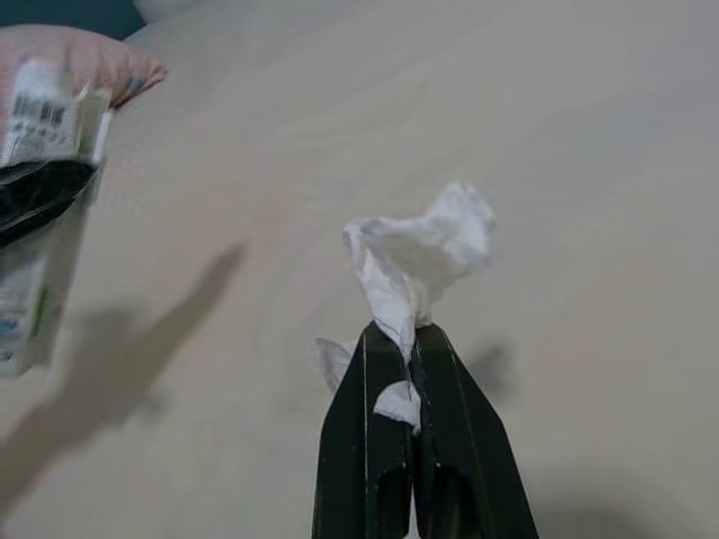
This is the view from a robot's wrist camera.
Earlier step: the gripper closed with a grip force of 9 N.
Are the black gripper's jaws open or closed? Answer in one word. Closed
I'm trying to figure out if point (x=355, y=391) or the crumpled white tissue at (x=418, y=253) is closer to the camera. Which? point (x=355, y=391)
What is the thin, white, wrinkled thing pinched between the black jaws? It is a crumpled piece of white tissue.
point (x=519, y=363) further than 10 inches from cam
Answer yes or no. No
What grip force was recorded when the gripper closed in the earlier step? The recorded grip force was 9 N.
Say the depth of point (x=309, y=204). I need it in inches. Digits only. 11.9
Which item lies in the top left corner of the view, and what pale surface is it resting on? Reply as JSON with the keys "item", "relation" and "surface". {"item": "pink pillow", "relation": "on", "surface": "pale sheet"}
